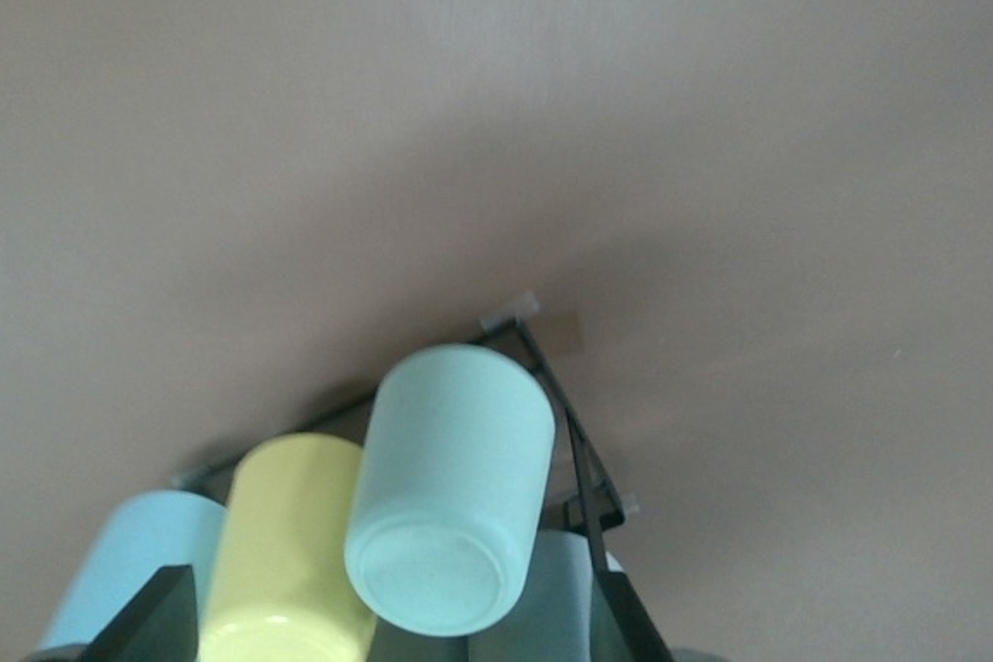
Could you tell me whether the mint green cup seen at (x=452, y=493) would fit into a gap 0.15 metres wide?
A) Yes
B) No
A)
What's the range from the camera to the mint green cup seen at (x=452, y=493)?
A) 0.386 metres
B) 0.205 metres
B)
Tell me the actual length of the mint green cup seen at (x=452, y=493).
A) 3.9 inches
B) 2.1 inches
A)
